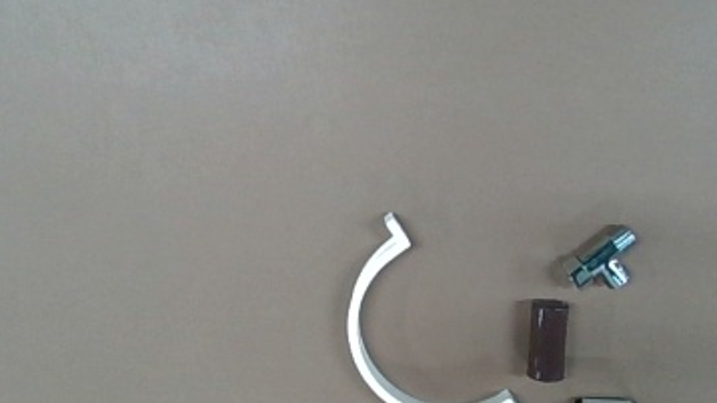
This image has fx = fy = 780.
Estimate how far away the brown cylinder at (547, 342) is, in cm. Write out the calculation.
Actual span ≈ 6.5 cm
Edges: (545, 382), (550, 299)
Span in the image = √((550 − 545)² + (382 − 299)²) = 83 px
Distance from the camera = focal length × actual span / span in the image = 780 × 6.5 / 83 = 61.1 cm
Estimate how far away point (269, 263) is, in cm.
62.9
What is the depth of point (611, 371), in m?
0.632
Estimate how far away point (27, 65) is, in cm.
60.9
